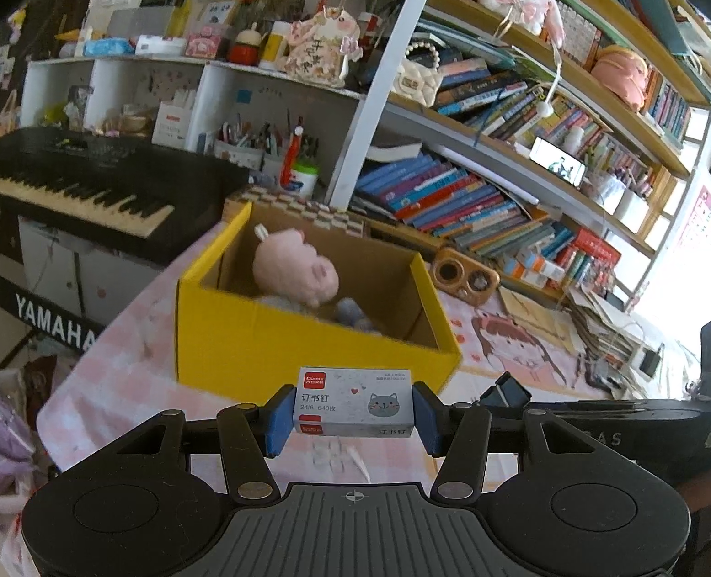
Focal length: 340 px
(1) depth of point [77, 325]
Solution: 69.7 cm
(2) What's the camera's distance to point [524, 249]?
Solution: 83.4 cm
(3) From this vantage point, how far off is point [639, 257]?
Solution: 91.4 cm
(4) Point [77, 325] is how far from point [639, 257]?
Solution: 180.5 cm
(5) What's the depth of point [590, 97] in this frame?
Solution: 65.6 cm
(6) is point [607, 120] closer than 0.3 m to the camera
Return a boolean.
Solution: false
